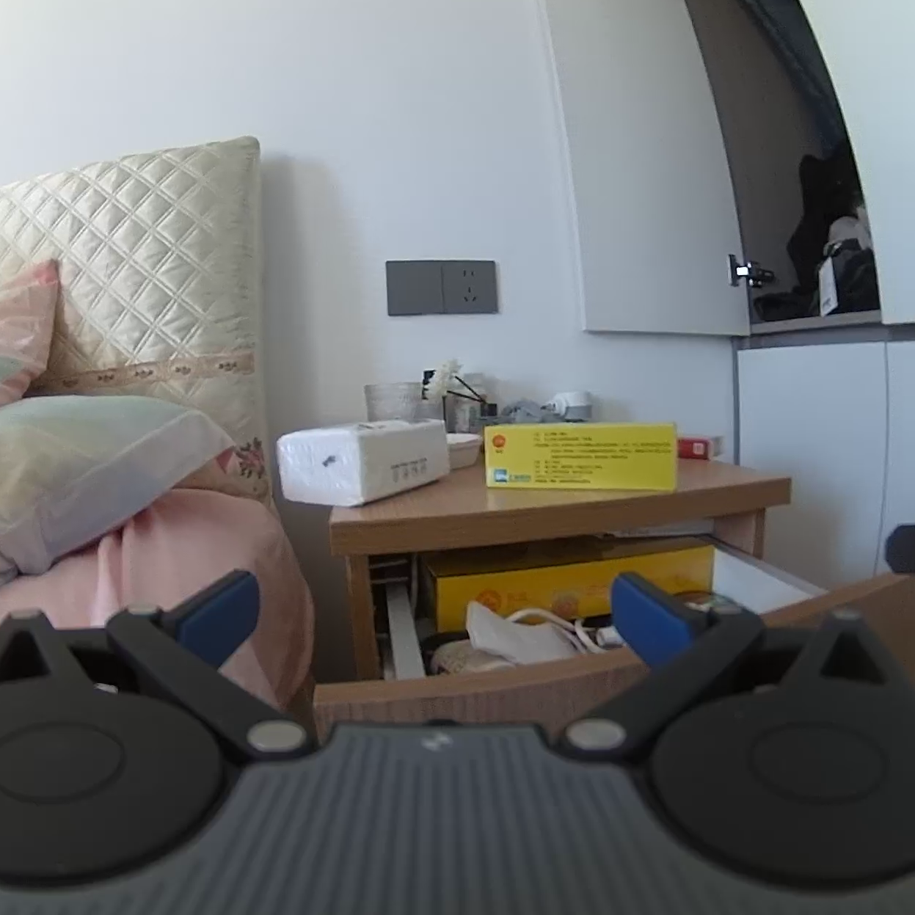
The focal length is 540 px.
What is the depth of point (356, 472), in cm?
39.9
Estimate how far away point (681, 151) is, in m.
0.818
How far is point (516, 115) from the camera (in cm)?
79.0
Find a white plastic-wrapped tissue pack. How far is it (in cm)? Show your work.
Pixel: (362, 462)
Edges: (358, 423), (368, 501)
Span in pixels = √((368 − 358)² + (501 − 423)²) = 79 px
Real span ≈ 5.9 cm
Distance from the camera = focal length × real span ÷ span in pixels = 540 × 5.9 ÷ 79 = 40.3 cm
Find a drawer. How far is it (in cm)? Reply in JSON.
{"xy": [549, 694], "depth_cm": 20.0}
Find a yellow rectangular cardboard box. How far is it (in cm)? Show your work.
Pixel: (598, 456)
Edges: (485, 454), (677, 457)
Span in pixels = √((677 − 485)² + (457 − 454)²) = 192 px
Real span ≈ 15.9 cm
Distance from the camera = focal length × real span ÷ span in pixels = 540 × 15.9 ÷ 192 = 44.7 cm
